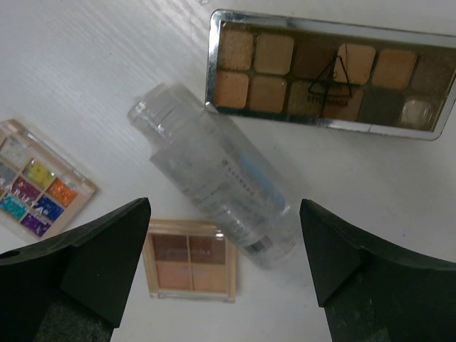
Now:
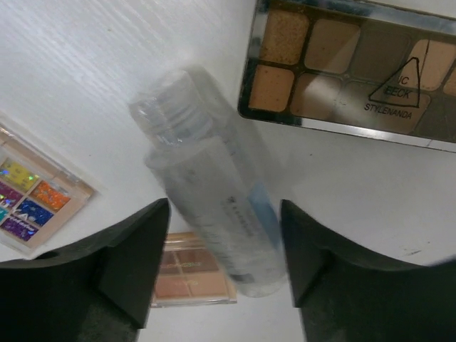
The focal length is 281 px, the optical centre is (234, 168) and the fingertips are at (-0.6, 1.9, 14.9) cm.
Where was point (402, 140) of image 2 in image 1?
[346, 126]
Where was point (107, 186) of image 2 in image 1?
[108, 182]
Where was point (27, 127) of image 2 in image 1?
[48, 134]
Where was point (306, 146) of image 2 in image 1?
[269, 138]
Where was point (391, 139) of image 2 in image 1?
[336, 126]
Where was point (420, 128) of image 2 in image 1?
[361, 116]
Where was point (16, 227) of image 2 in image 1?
[33, 223]
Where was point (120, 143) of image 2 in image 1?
[118, 143]
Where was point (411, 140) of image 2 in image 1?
[354, 126]
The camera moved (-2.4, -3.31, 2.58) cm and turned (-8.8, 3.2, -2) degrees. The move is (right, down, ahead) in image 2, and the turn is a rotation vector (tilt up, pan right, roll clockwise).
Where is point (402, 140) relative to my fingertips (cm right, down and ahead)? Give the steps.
In image 1: (346, 126)
Lens distortion: small
With the camera's turn undone = (346, 126) rotated by (8.8, -3.2, 2) degrees = (334, 86)
Disparity in x = 334 − 402 = -68 px
Pixels from centre = 334 − 234 = 100 px
Depth = (focal length × move right − pixels from centre × move ahead) / disparity = (281 × (-2.4) − 100 × 2.58) / (-68) = (-674.4 − 258) / (-68) = -932.4 / (-68) = 13.7 cm
Right of the camera = (x − centre x) × depth / focal length = (402 − 234) × 13.7 / 281 = 8.2 cm
Down from the camera = (y − centre y) × depth / focal length = (140 − 168) × 13.7 / 281 = -1.4 cm
From the fingertips = (right, down, depth) − fingertips = (8.2, -1.4, 13.7) − (-0.6, 1.9, 14.9) = (8.8, -3.3, -1.2) cm
Between the fingers? no
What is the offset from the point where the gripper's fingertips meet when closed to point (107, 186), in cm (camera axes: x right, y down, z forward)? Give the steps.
In image 1: (108, 182)
Lens distortion: small
With the camera's turn undone = (108, 182) rotated by (8.8, -3.2, 2) degrees = (88, 134)
Disparity in y = 134 − 186 = -52 px
Pixels from centre = 134 − 168 = -34 px
Depth = (focal length × move down − pixels from centre × move ahead) / disparity = (281 × (-3.31) − (-34) × 2.58) / (-52) = (-930.11 − (-87.72)) / (-52) = -842.39 / (-52) = 16.2 cm
Right of the camera = (x − centre x) × depth / focal length = (107 − 234) × 16.2 / 281 = -7.3 cm
Down from the camera = (y − centre y) × depth / focal length = (186 − 168) × 16.2 / 281 = 1.0 cm
From the fingertips = (right, down, depth) − fingertips = (-7.3, 1.0, 16.2) − (-0.6, 1.9, 14.9) = (-6.7, -0.9, 1.3) cm
Between the fingers? no
